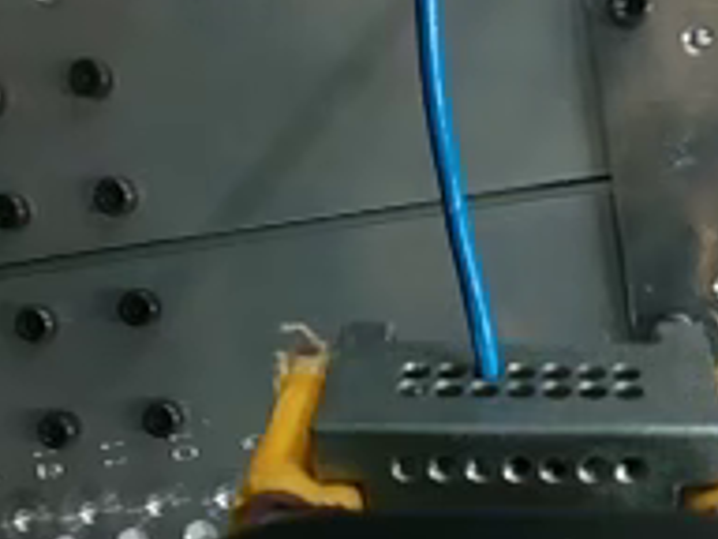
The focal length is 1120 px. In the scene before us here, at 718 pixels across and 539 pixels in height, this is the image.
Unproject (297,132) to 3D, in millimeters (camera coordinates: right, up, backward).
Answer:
(-15, 35, -300)

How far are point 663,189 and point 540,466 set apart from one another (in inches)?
7.10

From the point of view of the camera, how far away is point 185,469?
31.8 cm

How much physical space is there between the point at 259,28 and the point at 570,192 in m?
0.090

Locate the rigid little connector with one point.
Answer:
[510, 406]

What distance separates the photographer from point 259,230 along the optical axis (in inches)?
12.17

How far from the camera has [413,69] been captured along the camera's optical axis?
0.955 feet

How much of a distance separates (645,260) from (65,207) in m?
0.155

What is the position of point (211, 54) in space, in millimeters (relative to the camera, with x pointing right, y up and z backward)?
(-37, 55, -304)

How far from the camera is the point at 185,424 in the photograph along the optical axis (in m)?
0.317

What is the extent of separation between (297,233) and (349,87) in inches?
1.62

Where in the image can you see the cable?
(439,110)

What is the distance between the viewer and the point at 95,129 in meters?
0.314

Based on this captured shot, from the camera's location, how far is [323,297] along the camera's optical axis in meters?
0.303

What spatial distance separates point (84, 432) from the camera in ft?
1.065

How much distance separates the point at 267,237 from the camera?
309 mm
